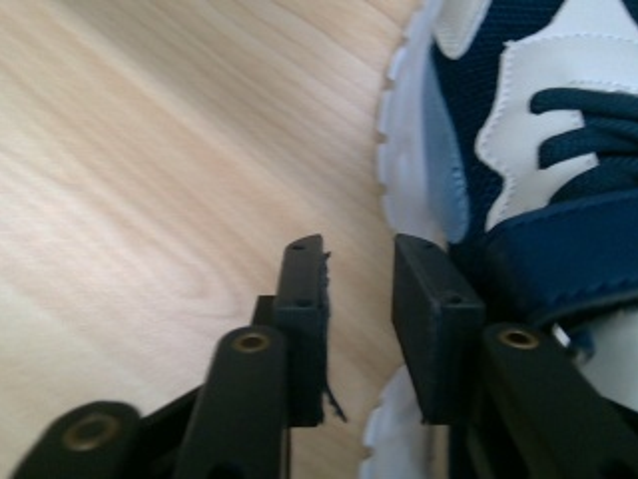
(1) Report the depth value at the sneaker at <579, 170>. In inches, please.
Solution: 3.6
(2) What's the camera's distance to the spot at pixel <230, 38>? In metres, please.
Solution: 0.151
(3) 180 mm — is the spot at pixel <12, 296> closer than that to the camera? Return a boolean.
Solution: True
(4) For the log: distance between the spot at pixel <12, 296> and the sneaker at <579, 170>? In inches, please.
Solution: 6.5
